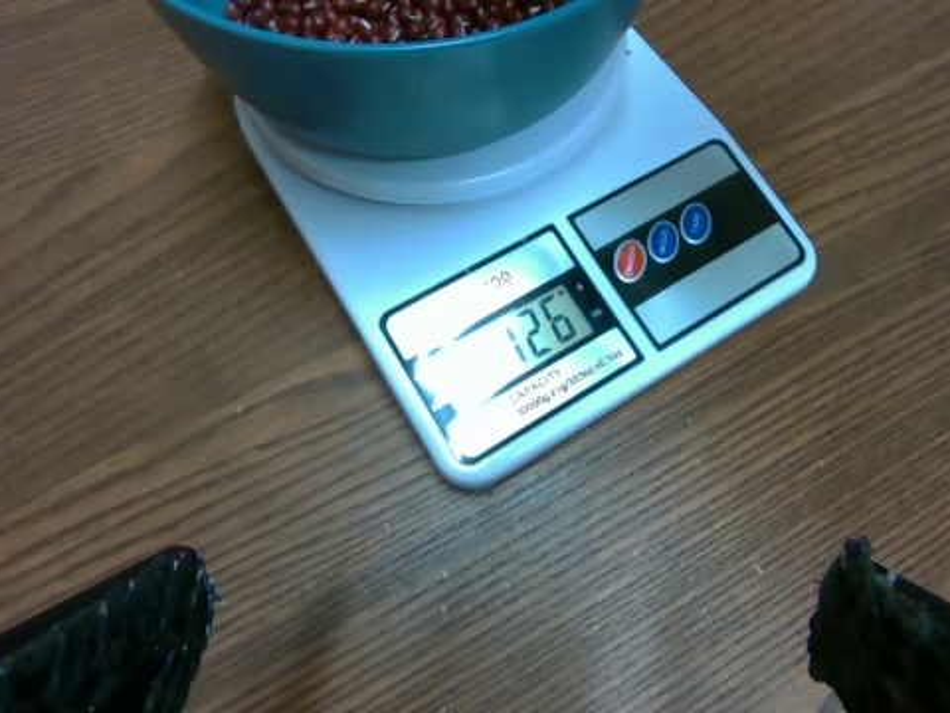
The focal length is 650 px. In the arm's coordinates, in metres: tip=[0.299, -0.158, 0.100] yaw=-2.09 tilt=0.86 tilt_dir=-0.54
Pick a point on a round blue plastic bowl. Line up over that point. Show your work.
Round blue plastic bowl: pixel (424, 100)
Going straight down, the gripper lands at: (510, 609)
Offset right in the picture ≈ -0.024 m
Offset up in the picture ≈ 0.115 m
Picture right, in the arm's axes = (cos(yaw), sin(yaw)) = (cos(-2.09), sin(-2.09)) = (-0.496, -0.868)
Picture up, in the arm's axes = (-sin(yaw), cos(yaw)) = (0.868, -0.496)
Move = offset right × picture right + offset up × picture up = -0.024 × (-0.496, -0.868) + 0.115 × (0.868, -0.496) = (0.112, -0.036) m
New position = tip + move = (0.299, -0.158) + (0.112, -0.036) = (0.411, -0.194) m
Distance to move = √(0.112² + (-0.036)²) = 0.118 m
Lined up before moving (within 0.02 m)? 0.118 ≥ 0.02, so no
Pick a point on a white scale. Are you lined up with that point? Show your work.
White scale: pixel (551, 260)
Going straight down, the gripper lands at: (510, 609)
Offset right in the picture ≈ 0.012 m
Offset up in the picture ≈ 0.108 m
Picture right, in the arm's axes = (cos(yaw), sin(yaw)) = (cos(-2.09), sin(-2.09)) = (-0.496, -0.868)
Picture up, in the arm's axes = (-sin(yaw), cos(yaw)) = (0.868, -0.496)
Move = offset right × picture right + offset up × picture up = 0.012 × (-0.496, -0.868) + 0.108 × (0.868, -0.496) = (0.088, -0.064) m
New position = tip + move = (0.299, -0.158) + (0.088, -0.064) = (0.387, -0.222) m
Distance to move = √(0.088² + (-0.064)²) = 0.109 m
Lined up (within 0.02 m)? 0.109 ≥ 0.02, so no
